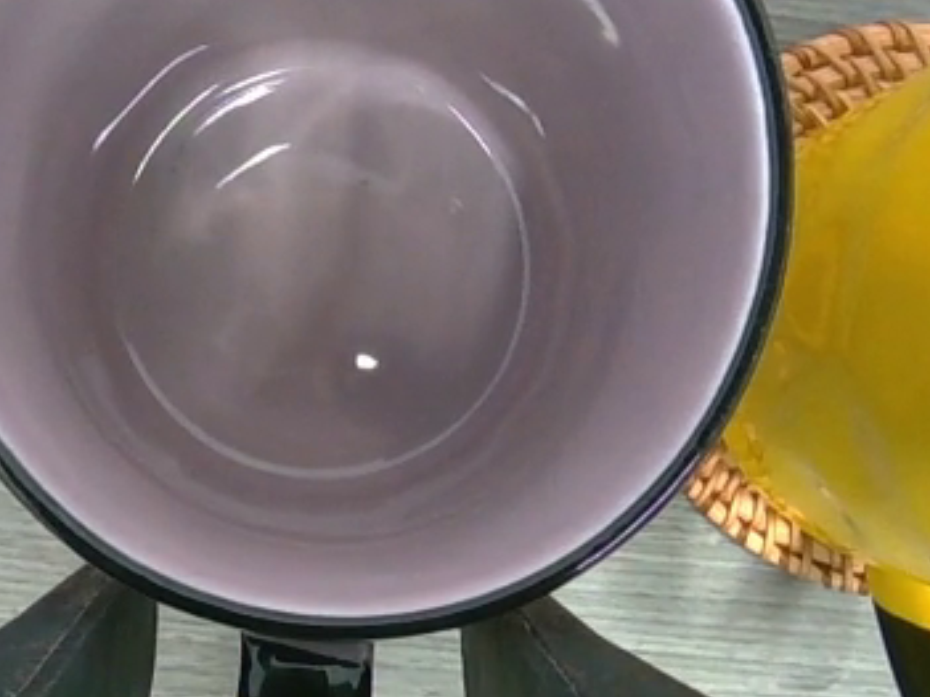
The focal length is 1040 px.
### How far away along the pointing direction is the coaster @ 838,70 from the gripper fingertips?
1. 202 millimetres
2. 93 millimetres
2

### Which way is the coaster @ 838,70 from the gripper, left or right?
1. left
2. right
2

